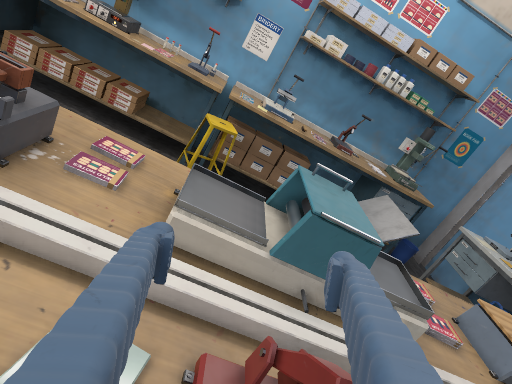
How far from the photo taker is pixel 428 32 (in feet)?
11.48

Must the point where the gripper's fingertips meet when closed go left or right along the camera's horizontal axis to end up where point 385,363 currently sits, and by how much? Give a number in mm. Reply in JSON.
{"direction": "right", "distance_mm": 51}

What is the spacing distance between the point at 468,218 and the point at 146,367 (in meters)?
4.68

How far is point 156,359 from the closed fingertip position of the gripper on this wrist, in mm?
415

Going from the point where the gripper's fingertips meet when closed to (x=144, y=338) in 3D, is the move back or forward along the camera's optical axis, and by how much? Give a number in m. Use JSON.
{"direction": "forward", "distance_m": 0.318}

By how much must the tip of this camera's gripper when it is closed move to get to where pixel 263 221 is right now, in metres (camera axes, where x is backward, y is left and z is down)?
(-0.714, -0.029, 0.026)

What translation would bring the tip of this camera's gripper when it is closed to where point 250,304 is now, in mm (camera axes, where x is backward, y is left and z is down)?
(-470, 7, 196)

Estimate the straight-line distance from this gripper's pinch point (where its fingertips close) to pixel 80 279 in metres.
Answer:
0.50

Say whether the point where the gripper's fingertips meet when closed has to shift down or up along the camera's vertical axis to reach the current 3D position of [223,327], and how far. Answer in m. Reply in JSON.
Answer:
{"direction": "down", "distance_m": 0.234}

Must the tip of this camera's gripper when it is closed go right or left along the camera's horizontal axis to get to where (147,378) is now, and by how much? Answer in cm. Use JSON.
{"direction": "left", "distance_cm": 17.7}

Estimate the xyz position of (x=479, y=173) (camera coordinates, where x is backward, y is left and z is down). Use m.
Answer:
(-4.193, -2.833, -0.235)

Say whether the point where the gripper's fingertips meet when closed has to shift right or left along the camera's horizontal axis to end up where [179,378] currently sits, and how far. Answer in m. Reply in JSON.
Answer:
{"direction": "left", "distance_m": 0.129}

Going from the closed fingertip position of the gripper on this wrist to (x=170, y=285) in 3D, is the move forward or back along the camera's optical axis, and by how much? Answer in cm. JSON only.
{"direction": "forward", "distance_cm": 38.2}

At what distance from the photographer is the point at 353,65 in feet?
11.36

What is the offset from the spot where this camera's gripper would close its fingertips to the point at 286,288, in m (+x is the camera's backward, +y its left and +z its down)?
(-0.627, -0.091, 0.205)

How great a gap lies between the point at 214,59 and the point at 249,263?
10.511 ft

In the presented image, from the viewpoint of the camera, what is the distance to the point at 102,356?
93 millimetres

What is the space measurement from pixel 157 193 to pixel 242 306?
49.2 cm

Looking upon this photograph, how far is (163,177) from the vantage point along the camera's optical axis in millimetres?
1153

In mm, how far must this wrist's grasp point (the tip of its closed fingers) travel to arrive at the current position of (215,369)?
390
